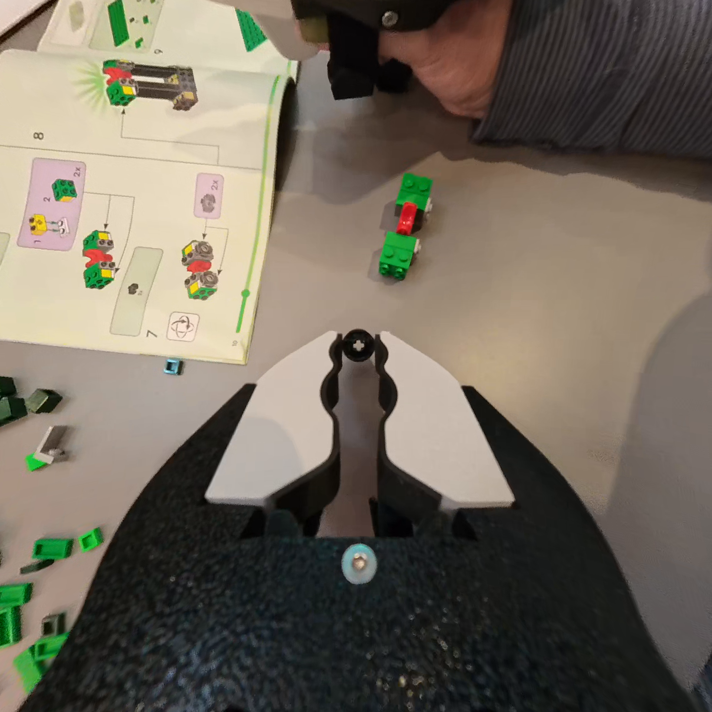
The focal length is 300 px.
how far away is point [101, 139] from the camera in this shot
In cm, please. ~18.0cm
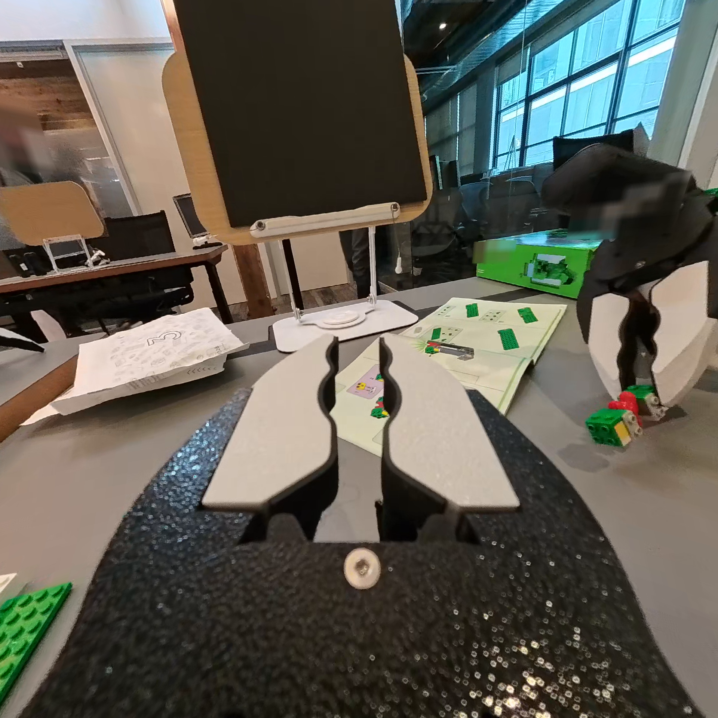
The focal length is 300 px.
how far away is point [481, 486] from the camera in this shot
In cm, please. ~6.7cm
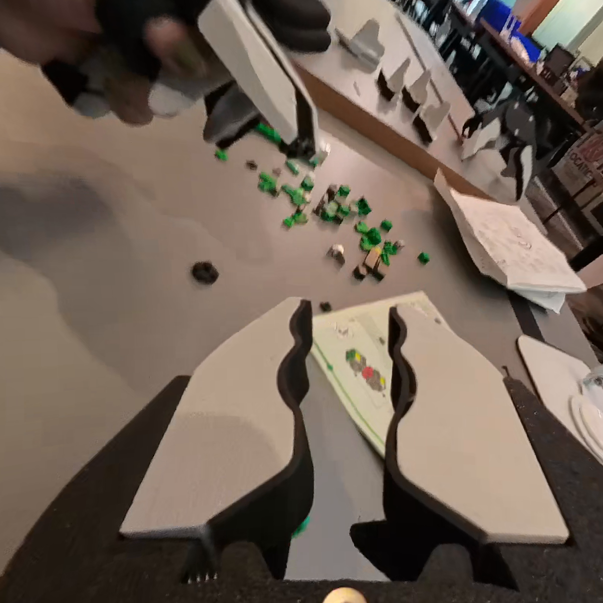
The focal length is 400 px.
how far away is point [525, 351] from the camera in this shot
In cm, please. ~42.5cm
